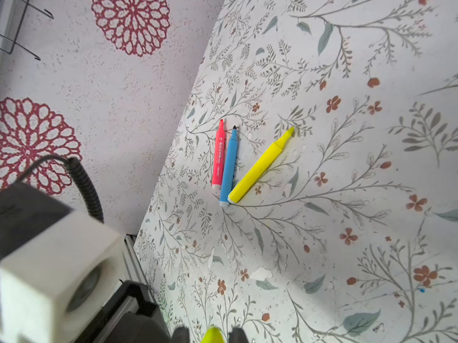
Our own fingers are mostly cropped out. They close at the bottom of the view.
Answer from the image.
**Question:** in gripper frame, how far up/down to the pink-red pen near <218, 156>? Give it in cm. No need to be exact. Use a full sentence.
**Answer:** The up/down move of the end effector in its own frame that lines it up with the pink-red pen near <218, 156> is 3 cm down.

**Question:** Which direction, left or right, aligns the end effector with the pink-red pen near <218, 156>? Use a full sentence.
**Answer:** Compared with the jaws, the pink-red pen near <218, 156> is off to the right.

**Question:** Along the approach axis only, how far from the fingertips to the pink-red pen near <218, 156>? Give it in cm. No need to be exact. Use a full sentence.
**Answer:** Only counting the approach direction, the pink-red pen near <218, 156> is forward of the fingertip plane by 32 cm.

